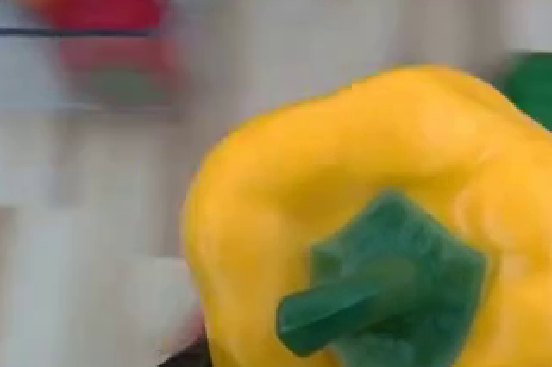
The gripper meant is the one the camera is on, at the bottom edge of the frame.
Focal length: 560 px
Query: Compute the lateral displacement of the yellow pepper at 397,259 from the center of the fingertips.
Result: left: 0.003 meters
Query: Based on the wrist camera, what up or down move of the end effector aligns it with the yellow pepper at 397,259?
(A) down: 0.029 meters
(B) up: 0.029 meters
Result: B
